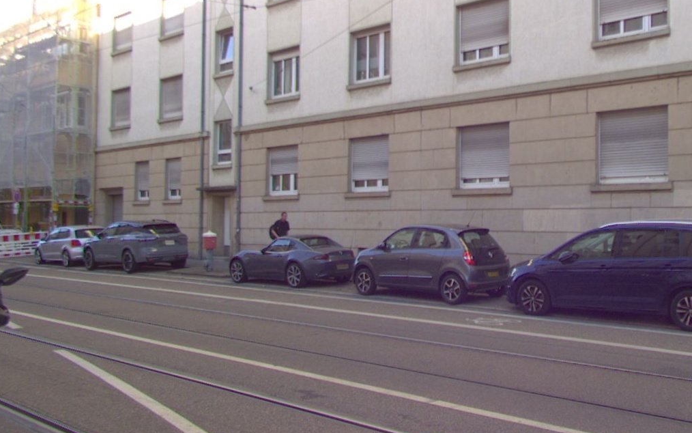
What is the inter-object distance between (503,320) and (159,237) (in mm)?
14346

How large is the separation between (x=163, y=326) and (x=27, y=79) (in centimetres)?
2780

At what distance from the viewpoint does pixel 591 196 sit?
49.3ft

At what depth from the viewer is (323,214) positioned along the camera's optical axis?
21771 mm

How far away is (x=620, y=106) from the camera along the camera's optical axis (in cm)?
1449

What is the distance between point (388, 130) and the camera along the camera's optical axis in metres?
19.7

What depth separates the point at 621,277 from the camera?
34.0ft

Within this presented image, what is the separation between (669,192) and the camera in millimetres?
13653

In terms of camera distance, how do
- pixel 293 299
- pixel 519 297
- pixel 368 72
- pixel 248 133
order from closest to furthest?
pixel 519 297 → pixel 293 299 → pixel 368 72 → pixel 248 133

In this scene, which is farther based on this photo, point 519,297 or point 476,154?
point 476,154

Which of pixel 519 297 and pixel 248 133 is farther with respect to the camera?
pixel 248 133

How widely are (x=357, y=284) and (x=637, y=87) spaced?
747cm

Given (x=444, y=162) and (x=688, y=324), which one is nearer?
(x=688, y=324)

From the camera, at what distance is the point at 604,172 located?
1494 centimetres

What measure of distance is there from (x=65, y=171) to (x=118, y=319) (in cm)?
2357

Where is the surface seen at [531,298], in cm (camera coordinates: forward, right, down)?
(1168, 326, 140)

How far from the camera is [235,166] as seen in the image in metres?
25.4

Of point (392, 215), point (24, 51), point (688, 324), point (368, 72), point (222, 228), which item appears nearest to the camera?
point (688, 324)

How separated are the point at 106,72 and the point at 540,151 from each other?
2327 cm

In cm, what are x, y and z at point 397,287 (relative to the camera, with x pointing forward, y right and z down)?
(1437, 110, 144)

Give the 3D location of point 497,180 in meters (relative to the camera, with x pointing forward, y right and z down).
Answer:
(17.22, 3.91, -0.90)

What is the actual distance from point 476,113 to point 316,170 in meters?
6.42

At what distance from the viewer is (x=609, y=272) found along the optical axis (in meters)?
10.6
